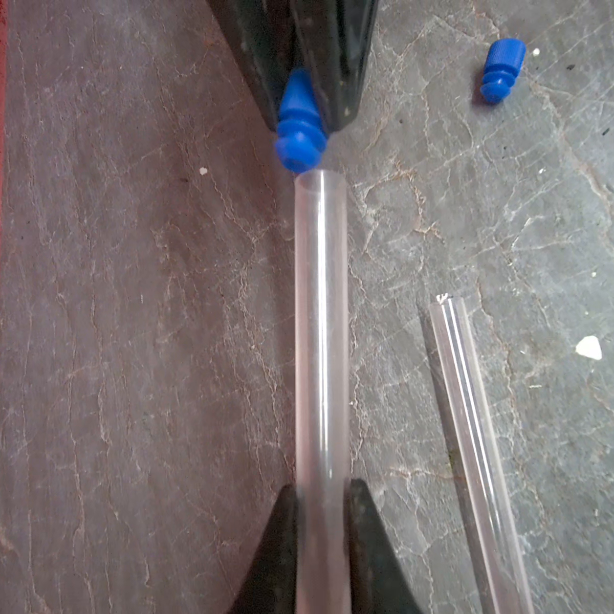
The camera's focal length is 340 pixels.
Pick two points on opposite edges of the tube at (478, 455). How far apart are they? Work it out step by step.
Real size ≈ 1.5 cm
Opposite edges: (462, 460), (498, 451)
Apparent size = √((498 − 462)² + (460 − 451)²) = 37 px
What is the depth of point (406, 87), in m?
0.184
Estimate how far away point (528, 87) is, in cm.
15.8
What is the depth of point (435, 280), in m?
0.166
